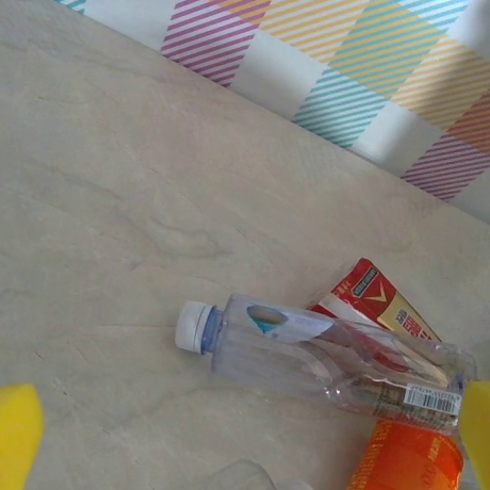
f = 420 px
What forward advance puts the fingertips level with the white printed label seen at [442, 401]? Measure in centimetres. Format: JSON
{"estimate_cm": 10.1}
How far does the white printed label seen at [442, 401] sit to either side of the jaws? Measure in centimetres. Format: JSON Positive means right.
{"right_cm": 10.8}
